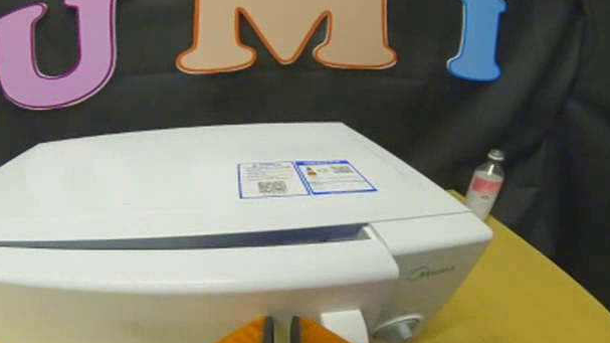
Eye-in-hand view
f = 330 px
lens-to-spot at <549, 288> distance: 38 cm.
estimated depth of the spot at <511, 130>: 56 cm.
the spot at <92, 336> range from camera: 12 cm.
